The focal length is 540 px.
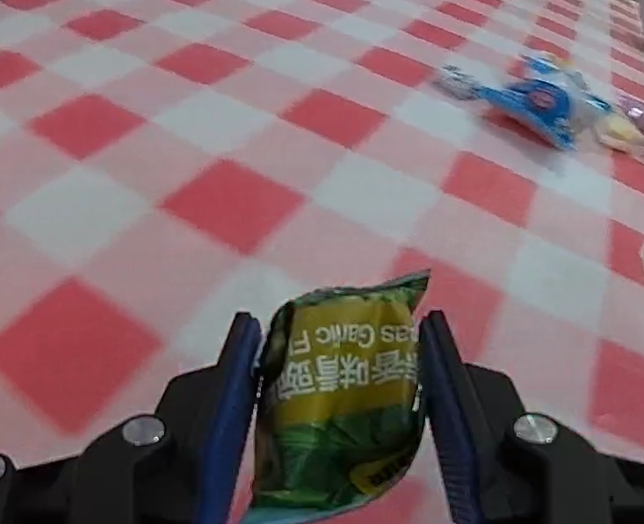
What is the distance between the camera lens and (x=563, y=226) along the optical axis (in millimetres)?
307

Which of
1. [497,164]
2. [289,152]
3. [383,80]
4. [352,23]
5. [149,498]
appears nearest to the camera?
[149,498]

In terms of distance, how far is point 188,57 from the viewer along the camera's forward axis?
0.376 meters

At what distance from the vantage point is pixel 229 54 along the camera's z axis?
15.42 inches

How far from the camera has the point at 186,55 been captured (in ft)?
1.242

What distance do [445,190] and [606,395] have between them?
0.496 ft

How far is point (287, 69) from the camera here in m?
0.387

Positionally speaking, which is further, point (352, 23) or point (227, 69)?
point (352, 23)

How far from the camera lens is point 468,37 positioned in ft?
1.702

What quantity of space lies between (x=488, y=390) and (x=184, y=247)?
0.179m

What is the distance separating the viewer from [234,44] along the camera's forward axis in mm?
404

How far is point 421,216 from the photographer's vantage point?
0.290m

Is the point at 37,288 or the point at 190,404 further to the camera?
the point at 37,288

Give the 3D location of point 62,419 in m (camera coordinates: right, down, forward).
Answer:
(-0.092, 0.059, 0.173)

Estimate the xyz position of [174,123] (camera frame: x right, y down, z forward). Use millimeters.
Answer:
(-90, -82, 313)

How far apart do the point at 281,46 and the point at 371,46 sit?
8.5cm

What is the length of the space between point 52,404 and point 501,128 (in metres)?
0.345
